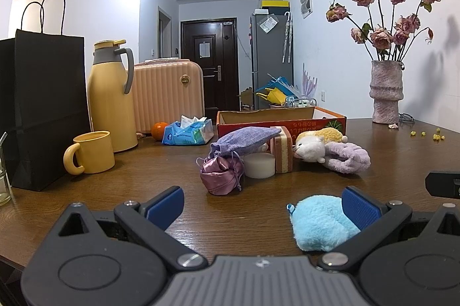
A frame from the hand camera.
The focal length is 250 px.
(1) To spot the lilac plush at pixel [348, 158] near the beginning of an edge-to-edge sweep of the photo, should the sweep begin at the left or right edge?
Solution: right
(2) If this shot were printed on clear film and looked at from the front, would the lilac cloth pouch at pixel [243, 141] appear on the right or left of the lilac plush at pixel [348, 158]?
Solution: left
